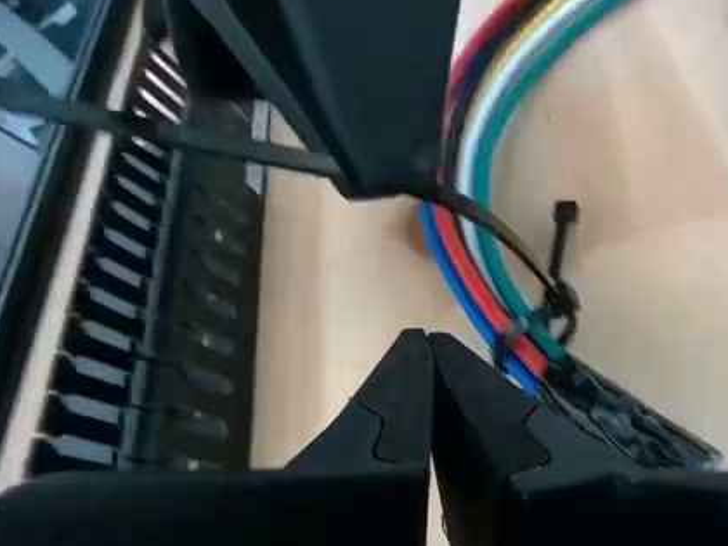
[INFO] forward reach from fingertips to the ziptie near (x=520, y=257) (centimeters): 5.7
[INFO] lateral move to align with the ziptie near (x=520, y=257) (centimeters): right by 2.9
